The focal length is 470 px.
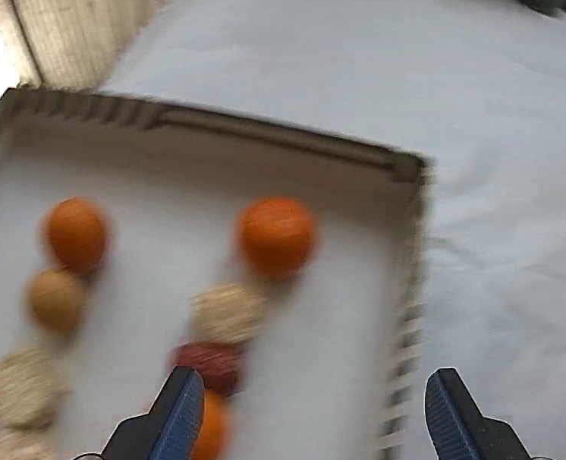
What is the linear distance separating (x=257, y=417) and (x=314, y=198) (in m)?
0.10

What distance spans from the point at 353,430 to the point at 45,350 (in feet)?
0.44

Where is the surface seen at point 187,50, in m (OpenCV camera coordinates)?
(-0.062, -0.115, 0.279)

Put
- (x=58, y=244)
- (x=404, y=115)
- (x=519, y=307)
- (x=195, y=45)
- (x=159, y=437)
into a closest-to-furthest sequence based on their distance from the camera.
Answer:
(x=159, y=437)
(x=58, y=244)
(x=519, y=307)
(x=404, y=115)
(x=195, y=45)

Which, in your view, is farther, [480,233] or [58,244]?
[480,233]

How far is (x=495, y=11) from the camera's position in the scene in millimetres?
328

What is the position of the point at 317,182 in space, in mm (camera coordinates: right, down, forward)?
(16, -22, 218)

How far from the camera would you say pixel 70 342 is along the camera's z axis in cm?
18.1

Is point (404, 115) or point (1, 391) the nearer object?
point (1, 391)

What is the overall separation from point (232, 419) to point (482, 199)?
16.4 cm

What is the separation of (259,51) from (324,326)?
0.590 feet

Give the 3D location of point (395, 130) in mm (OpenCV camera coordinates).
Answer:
(61, -56, 249)

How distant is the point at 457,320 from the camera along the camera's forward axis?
7.63 inches

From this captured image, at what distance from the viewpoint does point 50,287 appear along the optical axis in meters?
0.17

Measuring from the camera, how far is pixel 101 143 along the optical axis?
22.8cm

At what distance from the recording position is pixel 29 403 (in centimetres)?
15.0

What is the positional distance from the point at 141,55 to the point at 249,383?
0.22 meters

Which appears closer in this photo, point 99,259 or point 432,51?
point 99,259

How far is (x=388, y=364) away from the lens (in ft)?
0.58

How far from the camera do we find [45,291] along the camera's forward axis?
168 millimetres

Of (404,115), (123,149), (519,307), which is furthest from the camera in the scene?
(404,115)

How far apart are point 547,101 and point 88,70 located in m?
1.01

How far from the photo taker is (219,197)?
0.22 meters
